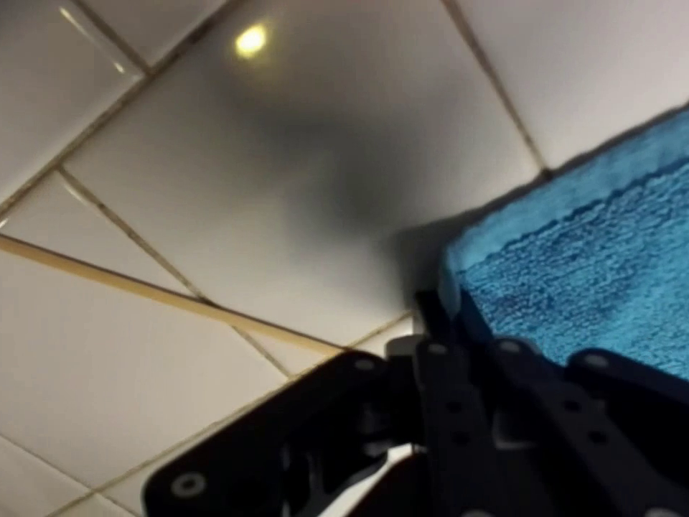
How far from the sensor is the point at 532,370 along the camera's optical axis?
0.385 feet

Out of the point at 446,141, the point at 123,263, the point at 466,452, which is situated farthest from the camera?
the point at 123,263

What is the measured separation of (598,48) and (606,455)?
0.10 m

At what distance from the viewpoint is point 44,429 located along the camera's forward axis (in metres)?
0.21

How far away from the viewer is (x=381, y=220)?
160mm

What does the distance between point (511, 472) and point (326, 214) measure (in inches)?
3.63

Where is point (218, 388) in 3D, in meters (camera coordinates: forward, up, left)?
(0.198, -0.049, 0.047)

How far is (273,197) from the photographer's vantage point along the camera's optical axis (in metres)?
0.15

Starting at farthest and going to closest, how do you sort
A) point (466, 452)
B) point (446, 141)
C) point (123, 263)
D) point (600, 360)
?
1. point (123, 263)
2. point (446, 141)
3. point (600, 360)
4. point (466, 452)

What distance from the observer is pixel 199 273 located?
0.559 ft

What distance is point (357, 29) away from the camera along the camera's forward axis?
13.0 centimetres

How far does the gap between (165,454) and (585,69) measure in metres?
0.21

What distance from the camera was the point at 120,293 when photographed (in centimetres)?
17.4

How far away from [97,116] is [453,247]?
0.11 metres

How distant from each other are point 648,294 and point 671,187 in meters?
0.04

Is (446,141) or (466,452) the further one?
(446,141)

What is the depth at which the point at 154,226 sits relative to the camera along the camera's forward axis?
161 millimetres

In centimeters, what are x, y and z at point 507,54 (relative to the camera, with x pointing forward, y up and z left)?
(13.3, 5.2, -4.1)

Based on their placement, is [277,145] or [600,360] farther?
[277,145]

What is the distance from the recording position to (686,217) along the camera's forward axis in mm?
154

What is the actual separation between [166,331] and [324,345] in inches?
2.15

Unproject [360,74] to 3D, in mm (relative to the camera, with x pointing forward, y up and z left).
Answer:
(136, 48, -4)

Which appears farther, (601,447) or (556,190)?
(556,190)
